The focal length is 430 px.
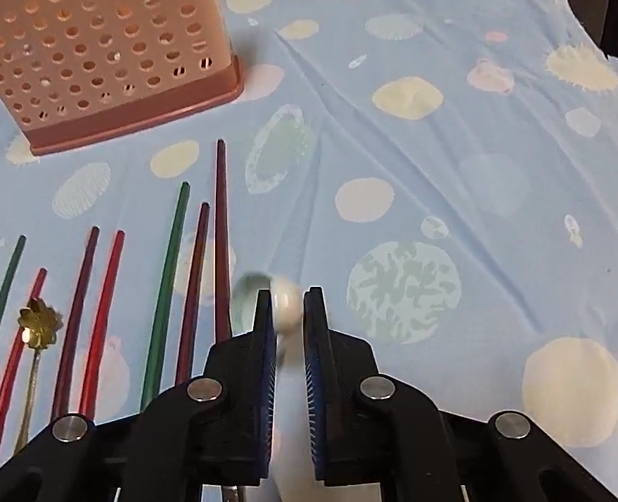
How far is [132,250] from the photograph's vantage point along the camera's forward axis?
22.6 cm

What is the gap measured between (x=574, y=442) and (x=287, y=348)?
0.128 metres

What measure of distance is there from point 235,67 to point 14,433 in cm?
28.2

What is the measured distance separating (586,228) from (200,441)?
0.675 ft

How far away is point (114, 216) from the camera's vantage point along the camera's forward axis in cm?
24.2

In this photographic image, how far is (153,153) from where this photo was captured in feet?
0.887

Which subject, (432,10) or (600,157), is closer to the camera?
(600,157)

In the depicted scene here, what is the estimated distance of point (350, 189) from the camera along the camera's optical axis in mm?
227

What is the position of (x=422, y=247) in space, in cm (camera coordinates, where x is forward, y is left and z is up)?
(20.1, -5.3, 0.1)

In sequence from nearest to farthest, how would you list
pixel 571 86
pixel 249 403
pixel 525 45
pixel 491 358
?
pixel 249 403
pixel 491 358
pixel 571 86
pixel 525 45

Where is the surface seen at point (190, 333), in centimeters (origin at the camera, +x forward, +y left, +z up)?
(19.4, 5.4, -3.9)

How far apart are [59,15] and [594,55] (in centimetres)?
39.1

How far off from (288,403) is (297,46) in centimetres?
26.7

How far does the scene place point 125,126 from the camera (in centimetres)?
28.8

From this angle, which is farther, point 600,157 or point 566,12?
point 566,12

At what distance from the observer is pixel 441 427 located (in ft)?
0.211

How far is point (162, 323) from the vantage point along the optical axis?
0.651ft

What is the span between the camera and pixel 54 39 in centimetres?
22.1

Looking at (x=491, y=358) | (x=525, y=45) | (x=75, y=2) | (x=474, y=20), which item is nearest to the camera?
(x=491, y=358)

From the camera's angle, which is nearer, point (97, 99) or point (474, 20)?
point (97, 99)

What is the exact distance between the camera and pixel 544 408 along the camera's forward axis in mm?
150

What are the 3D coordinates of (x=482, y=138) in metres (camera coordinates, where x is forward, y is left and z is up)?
(0.234, -0.102, 0.063)

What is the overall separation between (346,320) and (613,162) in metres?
0.183
